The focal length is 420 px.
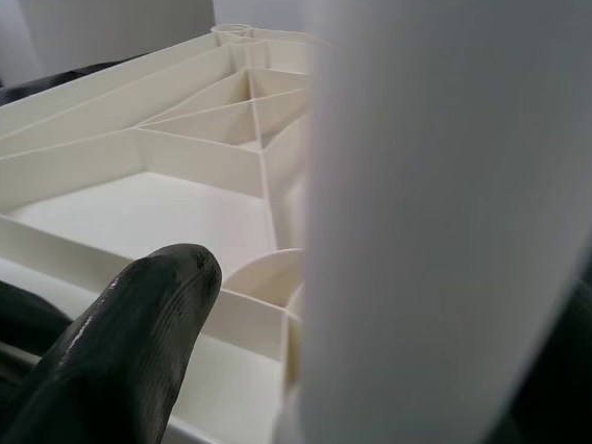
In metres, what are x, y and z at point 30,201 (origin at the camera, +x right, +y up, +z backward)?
(-0.159, 0.012, -0.254)

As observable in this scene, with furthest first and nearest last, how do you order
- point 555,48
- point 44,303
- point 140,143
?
point 140,143 > point 44,303 > point 555,48

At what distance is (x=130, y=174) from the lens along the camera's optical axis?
0.933 ft

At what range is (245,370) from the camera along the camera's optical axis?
0.155 metres

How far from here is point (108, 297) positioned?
6.8cm

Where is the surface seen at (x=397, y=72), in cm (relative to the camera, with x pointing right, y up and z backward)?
(1.2, 1.8, -5.0)

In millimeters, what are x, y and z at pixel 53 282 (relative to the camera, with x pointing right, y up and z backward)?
(-109, -27, -190)

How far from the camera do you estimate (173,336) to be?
0.069m

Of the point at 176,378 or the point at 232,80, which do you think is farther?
the point at 232,80

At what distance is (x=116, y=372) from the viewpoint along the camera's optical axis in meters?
0.057

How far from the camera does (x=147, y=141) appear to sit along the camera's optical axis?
0.902 feet

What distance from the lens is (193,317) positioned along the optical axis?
7.6 centimetres

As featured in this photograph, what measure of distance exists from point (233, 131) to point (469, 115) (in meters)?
0.277

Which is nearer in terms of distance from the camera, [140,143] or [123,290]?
[123,290]

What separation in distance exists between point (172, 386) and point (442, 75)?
0.060m

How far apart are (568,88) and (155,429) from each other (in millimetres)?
72

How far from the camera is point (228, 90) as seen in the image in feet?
1.179

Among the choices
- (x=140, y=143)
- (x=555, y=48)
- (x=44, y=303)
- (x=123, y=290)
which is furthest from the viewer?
(x=140, y=143)

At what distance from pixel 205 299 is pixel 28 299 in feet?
0.342

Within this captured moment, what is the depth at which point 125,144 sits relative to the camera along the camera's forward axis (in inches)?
10.84

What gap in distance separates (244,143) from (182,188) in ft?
0.225

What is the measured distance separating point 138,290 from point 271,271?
0.106 metres

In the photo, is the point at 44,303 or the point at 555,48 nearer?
the point at 555,48
